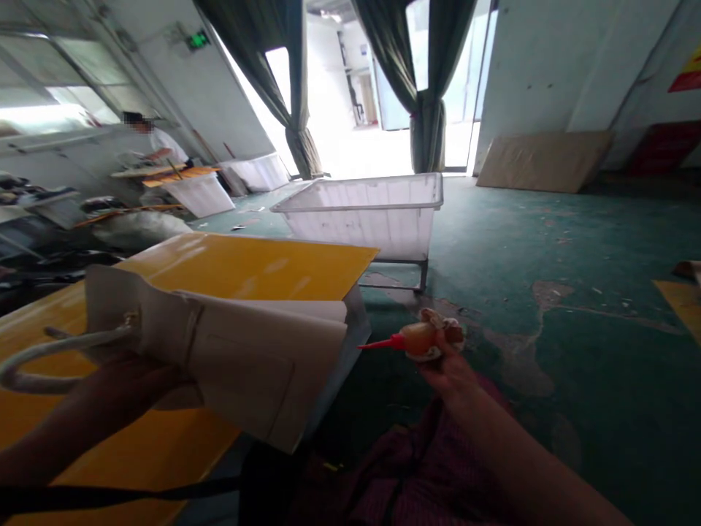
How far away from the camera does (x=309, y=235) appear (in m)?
1.09

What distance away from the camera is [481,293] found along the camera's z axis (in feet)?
4.10

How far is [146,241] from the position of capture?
2708mm

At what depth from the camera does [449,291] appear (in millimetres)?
1317

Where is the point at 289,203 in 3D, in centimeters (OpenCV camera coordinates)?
(-29.1, -38.4, 117.0)

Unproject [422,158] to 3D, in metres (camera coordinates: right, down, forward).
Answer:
(0.975, -1.871, 3.087)

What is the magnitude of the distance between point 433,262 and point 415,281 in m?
0.31

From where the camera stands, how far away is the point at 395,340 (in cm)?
36.4

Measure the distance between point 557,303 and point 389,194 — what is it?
1153 mm

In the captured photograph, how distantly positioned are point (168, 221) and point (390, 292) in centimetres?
288.2

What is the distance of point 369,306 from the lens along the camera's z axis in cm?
129.2

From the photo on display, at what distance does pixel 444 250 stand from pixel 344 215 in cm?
106.3

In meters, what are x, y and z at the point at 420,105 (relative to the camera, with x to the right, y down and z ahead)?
(0.843, -2.485, 2.746)

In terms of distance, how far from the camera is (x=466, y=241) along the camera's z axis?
1.74m

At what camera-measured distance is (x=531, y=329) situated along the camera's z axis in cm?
100.2

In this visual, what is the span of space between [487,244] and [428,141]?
2243 mm

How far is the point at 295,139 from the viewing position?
3.64 meters
